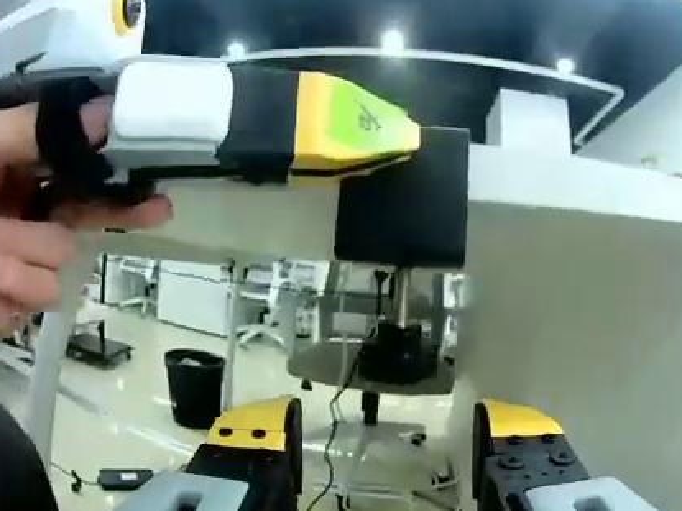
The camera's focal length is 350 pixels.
Please report the distance between the lens and point [283, 447].
[a] 77 mm [b] 53 mm [c] 37 mm
[a] 77 mm
farther from camera: point [525, 112] than point [288, 455]?
[a] No [b] Yes
[b] Yes
How much is the distance from point [525, 112] to point [382, 137]?
[a] 3476 mm [b] 9784 mm [c] 16416 mm [d] 5831 mm
[a] 3476 mm
what is distance between point [196, 73] and point [288, 455]
[a] 149 mm [b] 99 mm
[b] 99 mm
